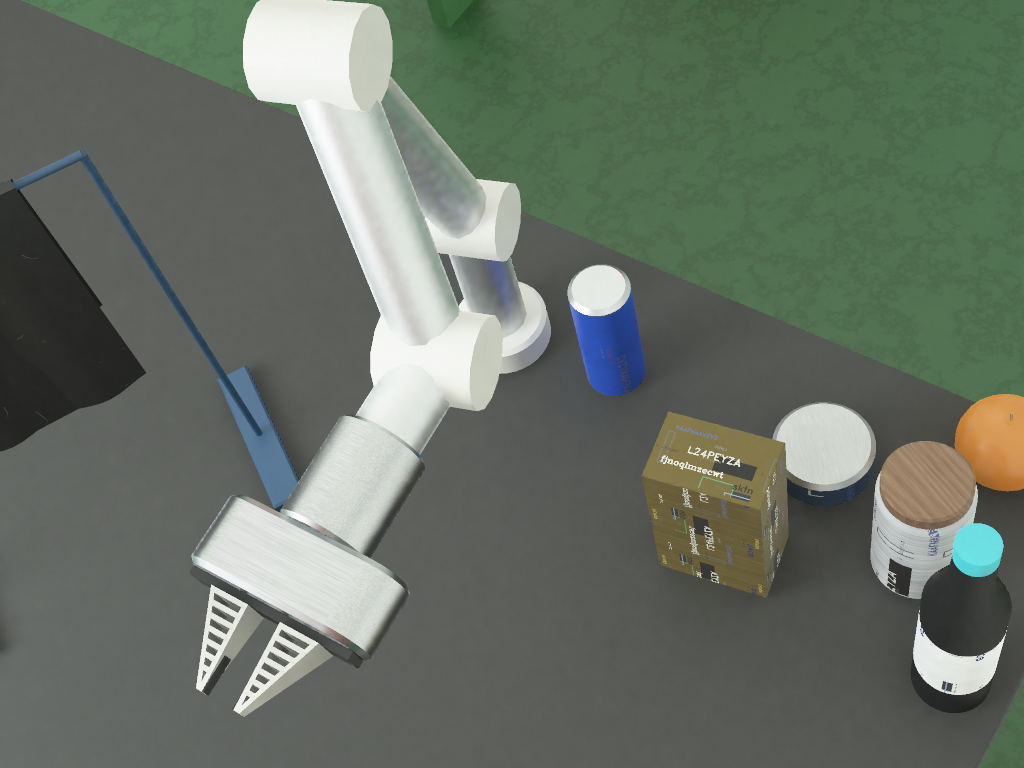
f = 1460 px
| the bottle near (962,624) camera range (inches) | 39 |
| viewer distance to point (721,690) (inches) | 45 |
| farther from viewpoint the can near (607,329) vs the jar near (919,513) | can |
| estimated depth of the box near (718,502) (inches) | 42 |
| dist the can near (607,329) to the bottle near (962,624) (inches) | 15 |
